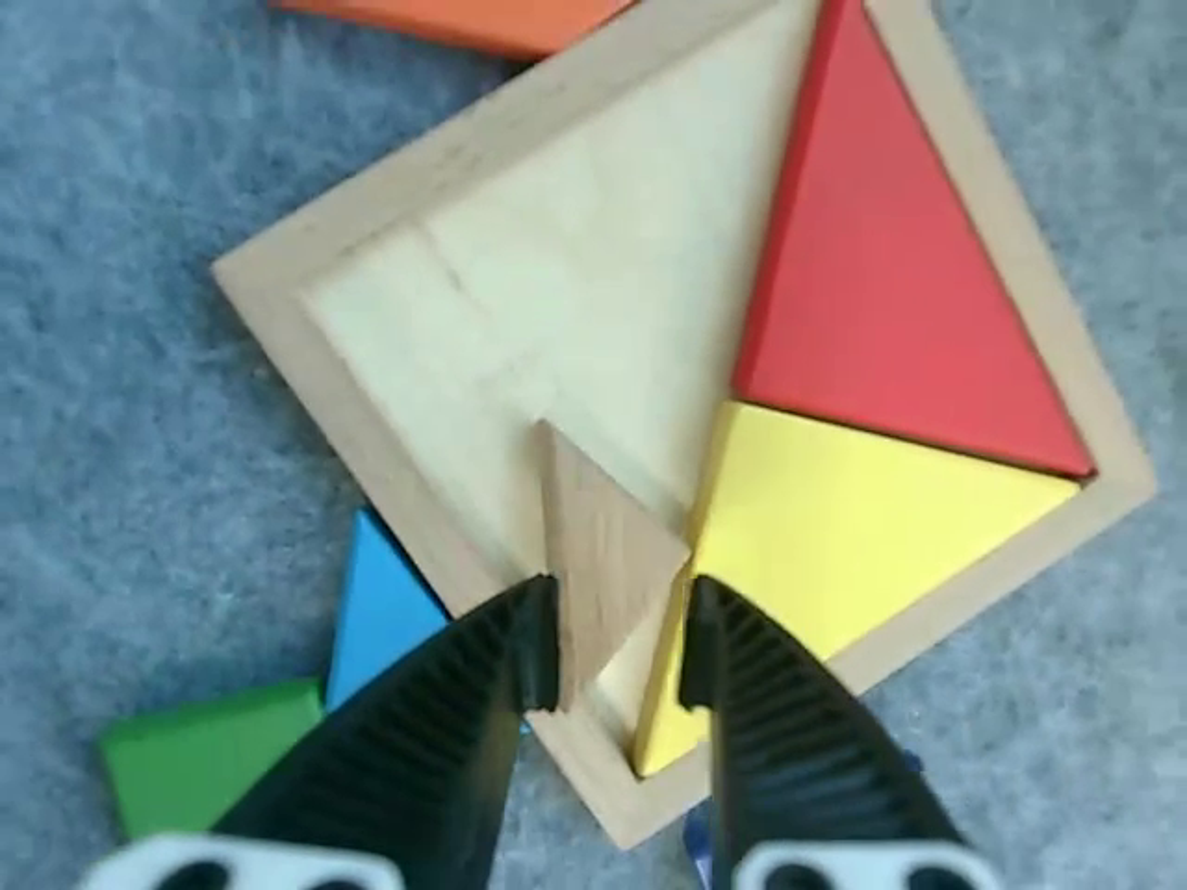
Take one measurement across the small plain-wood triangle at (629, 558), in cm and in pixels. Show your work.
Physical size ≈ 2.4 cm
Endpoints: (548, 567), (689, 553)
Size in pixels = √((689 − 548)² + (567 − 553)²) = 142 px
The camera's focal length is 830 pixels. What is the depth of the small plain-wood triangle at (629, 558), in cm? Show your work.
Depth = focal length × physical size / size in pixels = 830 × 2.4 / 142 = 14.0 cm
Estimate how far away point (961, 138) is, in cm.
14.3
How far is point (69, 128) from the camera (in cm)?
12.7
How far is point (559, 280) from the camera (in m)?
0.139
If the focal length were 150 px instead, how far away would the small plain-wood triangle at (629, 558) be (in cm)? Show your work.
Depth = focal length × physical size / size in pixels = 150 × 2.4 / 142 = 2.5 cm
